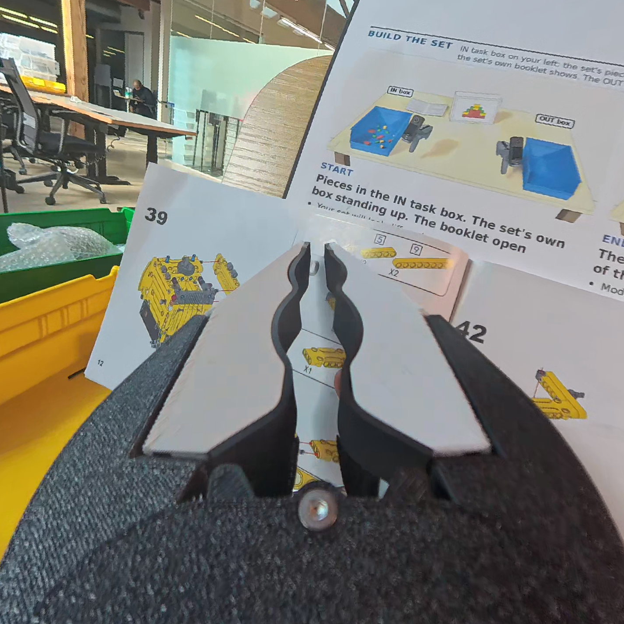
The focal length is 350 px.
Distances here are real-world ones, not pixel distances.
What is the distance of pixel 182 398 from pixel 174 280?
129mm

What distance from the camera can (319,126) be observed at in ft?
0.574

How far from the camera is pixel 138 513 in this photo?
0.058 metres

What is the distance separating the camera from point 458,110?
16.3 centimetres

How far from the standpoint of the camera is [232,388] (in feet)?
0.253

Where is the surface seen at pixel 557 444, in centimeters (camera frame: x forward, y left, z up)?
(6.6, -4.5, -2.3)

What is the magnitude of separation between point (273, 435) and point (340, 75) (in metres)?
0.183

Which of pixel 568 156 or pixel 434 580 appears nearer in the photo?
pixel 434 580

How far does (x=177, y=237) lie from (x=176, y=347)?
121 mm

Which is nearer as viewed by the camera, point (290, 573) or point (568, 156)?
point (290, 573)

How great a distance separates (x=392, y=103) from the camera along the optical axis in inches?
6.67

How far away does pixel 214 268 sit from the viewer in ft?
0.591

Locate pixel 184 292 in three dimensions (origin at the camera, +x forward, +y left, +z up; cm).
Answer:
(18.7, 6.7, 1.2)

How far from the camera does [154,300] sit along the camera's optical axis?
7.67 inches

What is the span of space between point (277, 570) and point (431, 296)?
0.389ft

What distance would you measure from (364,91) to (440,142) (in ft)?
0.159

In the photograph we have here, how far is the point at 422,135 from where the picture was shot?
0.165 metres

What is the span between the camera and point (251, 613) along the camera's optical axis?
46 millimetres

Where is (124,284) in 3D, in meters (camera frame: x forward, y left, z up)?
(0.203, 0.107, 0.018)
